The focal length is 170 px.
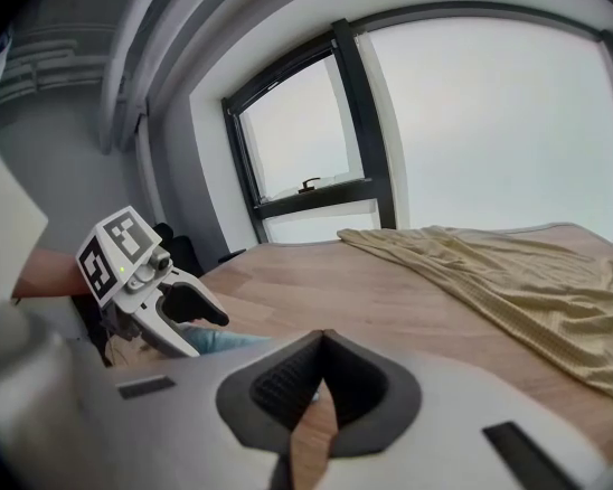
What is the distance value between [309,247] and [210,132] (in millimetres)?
1059

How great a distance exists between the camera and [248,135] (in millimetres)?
1086

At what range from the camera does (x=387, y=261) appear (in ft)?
1.257

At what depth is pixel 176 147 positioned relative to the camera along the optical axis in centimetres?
102.1

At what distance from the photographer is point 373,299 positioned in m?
0.276

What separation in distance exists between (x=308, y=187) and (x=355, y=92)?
581mm

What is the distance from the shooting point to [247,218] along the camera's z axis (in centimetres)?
121.1

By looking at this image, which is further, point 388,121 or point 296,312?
point 388,121

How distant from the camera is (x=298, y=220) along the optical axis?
44.80 inches

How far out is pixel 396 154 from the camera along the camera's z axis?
693 mm

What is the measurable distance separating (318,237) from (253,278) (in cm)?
67.1

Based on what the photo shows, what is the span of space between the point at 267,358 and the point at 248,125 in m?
1.405

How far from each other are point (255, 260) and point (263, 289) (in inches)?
10.77

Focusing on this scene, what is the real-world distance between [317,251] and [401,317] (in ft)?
1.261

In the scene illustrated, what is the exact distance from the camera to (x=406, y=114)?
59.9 centimetres

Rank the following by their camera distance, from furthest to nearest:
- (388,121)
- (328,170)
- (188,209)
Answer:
(188,209), (328,170), (388,121)

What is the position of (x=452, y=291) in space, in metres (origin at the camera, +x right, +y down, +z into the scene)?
(0.238, 0.077, 0.215)

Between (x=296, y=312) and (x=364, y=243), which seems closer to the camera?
(x=296, y=312)

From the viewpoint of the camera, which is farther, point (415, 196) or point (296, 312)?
point (415, 196)

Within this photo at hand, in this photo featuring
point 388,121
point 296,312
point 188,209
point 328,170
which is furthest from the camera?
point 188,209

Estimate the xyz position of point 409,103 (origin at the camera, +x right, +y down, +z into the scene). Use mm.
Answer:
(472, -671, 567)

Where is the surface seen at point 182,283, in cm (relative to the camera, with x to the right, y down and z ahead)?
(-17.6, 5.4, 21.0)

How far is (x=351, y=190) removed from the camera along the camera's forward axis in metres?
0.842
